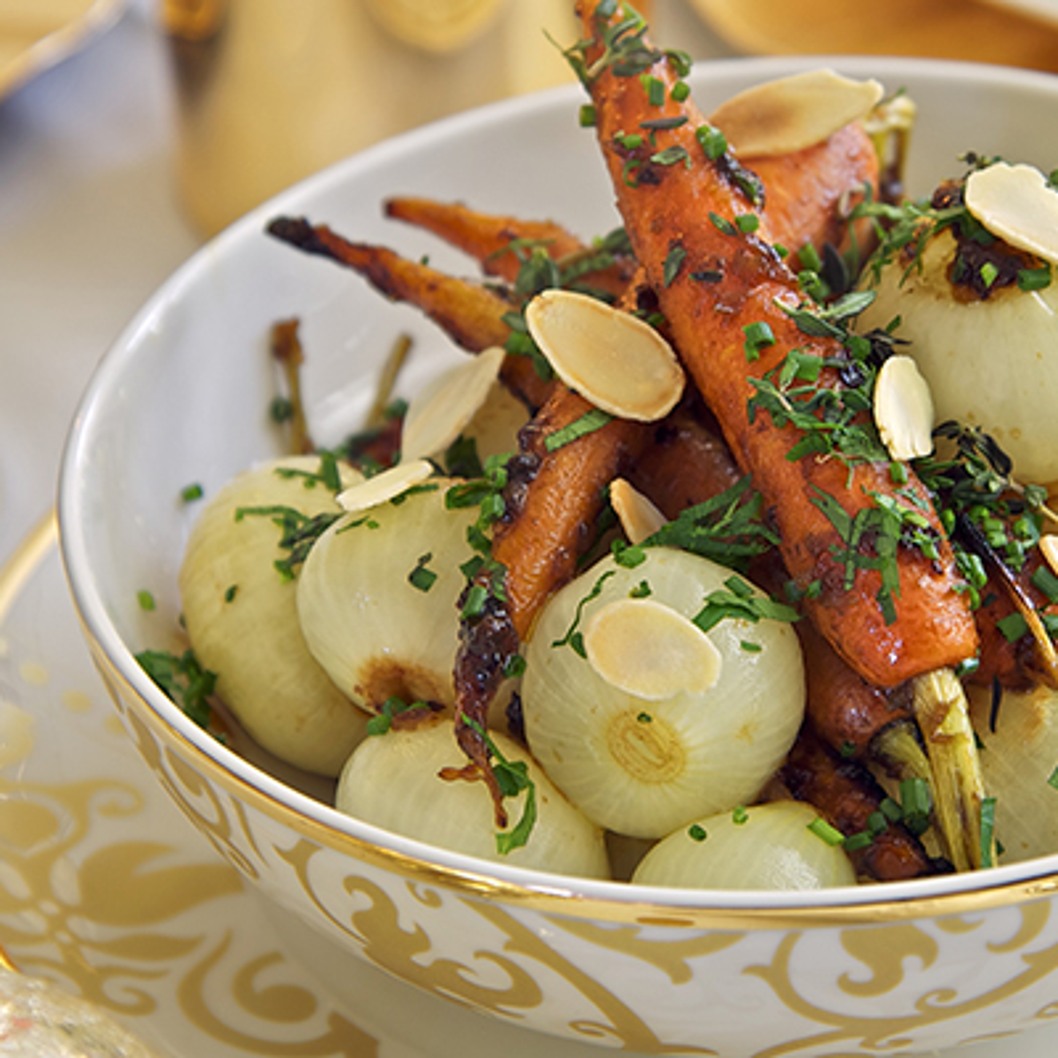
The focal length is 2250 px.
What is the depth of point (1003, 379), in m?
0.278
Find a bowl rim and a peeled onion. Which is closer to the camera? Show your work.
Bowl rim: at (800, 903), depth ≈ 24.1 cm
Peeled onion: at (265, 617), depth ≈ 29.8 cm
Depths: 24.1 < 29.8
Answer: bowl rim
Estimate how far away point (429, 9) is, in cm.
42.9
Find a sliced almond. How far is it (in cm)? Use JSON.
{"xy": [792, 112], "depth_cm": 31.8}
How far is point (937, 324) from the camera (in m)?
0.280
